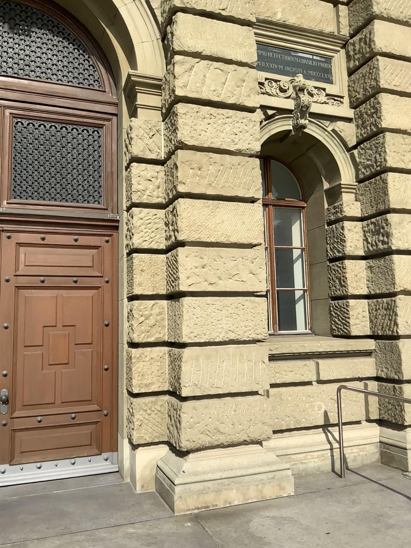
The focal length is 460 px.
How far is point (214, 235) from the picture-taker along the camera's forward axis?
470 centimetres

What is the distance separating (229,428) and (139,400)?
962mm

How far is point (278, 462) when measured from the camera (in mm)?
4535

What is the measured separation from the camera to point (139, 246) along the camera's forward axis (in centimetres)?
491

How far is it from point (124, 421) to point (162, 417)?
16.4 inches

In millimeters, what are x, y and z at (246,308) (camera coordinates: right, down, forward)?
(427, 413, 4688)

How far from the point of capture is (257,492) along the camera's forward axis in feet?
14.3

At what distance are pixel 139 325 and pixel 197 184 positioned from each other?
5.30 feet

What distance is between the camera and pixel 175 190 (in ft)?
15.4

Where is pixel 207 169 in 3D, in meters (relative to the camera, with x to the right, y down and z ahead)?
(0.03, -1.04, 4.80)

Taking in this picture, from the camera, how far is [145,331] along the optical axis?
4.86 metres

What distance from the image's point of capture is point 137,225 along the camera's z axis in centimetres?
496

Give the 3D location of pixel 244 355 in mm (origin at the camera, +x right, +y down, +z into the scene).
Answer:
(400, 886, 4629)

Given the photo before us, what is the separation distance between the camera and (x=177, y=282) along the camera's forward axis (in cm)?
455

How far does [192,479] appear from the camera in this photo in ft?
13.5

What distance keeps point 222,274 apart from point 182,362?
0.97 metres
